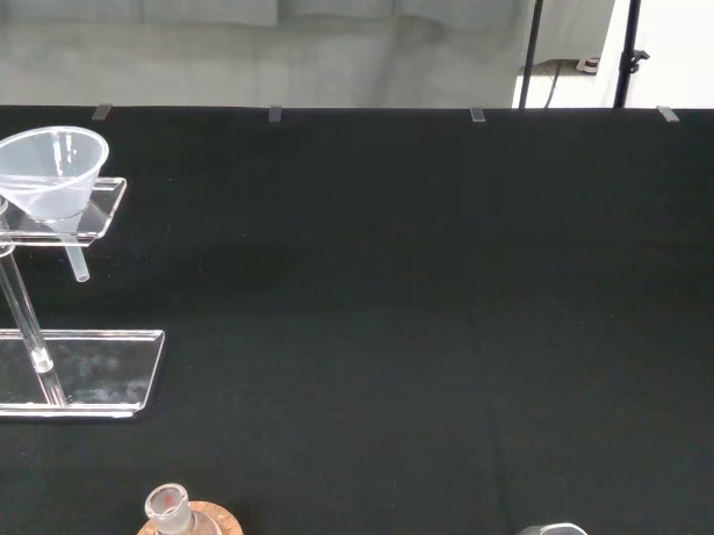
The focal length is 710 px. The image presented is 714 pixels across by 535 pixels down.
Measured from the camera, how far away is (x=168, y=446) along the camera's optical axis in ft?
1.947

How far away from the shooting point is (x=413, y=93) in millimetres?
1499

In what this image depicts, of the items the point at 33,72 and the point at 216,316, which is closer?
the point at 216,316

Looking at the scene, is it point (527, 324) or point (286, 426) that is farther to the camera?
point (527, 324)

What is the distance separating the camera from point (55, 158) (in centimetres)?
52.6

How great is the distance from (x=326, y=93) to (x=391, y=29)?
19.3cm

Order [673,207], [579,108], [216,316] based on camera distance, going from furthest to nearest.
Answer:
[579,108]
[673,207]
[216,316]

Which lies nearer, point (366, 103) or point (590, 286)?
point (590, 286)

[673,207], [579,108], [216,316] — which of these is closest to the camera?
[216,316]

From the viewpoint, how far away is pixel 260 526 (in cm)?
54.0

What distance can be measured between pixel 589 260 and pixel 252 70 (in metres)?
0.894

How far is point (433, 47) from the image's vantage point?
142.1cm

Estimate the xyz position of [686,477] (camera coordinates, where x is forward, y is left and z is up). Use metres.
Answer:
(0.583, -0.269, -0.172)

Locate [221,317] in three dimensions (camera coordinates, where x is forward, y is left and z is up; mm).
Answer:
(713, 137, -50)

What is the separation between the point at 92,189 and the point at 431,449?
34.4cm

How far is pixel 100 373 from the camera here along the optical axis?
65.0cm

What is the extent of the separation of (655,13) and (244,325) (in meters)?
1.020

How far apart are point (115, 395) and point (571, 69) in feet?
8.394

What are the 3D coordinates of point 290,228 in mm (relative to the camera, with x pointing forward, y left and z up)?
(830, 78, 46)

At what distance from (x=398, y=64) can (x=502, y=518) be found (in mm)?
1085

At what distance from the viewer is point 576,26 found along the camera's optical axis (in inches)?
92.78

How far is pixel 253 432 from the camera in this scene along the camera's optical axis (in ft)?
1.988

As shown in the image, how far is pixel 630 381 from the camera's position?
0.662m
